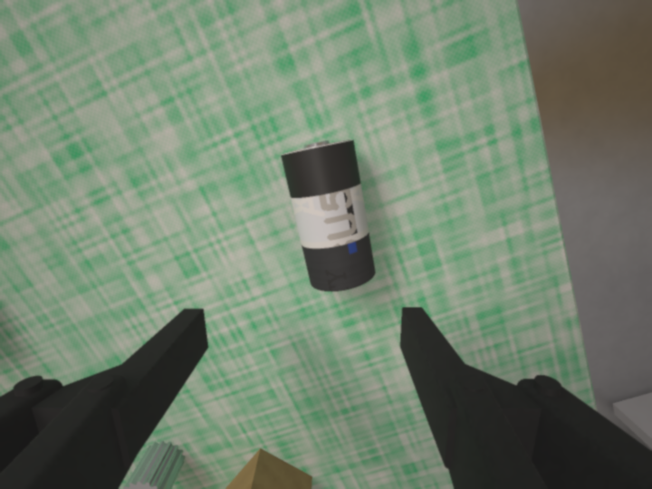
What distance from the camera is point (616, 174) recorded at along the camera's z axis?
2.951 ft

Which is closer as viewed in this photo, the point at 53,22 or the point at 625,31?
the point at 53,22

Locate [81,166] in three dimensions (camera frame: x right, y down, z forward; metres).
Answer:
(-0.098, -0.031, 0.125)

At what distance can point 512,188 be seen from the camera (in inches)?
4.97

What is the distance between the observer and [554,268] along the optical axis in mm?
136

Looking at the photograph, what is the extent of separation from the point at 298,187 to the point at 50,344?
0.146m

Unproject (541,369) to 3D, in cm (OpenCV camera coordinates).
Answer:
(10.3, 6.0, 15.1)

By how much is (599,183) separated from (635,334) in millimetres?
552

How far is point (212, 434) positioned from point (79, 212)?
0.125 meters

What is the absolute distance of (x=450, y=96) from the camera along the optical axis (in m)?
0.117

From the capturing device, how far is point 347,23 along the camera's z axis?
0.362ft

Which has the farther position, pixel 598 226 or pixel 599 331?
pixel 599 331

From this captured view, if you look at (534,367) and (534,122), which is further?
(534,367)

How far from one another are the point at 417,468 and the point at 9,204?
23.0 centimetres

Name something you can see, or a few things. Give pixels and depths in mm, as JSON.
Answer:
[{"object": "gear", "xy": [157, 467], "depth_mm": 153}, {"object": "battery", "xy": [330, 215], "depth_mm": 104}]

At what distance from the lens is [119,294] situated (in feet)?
0.465

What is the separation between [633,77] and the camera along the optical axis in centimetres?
82.7

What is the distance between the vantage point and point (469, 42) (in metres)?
0.112
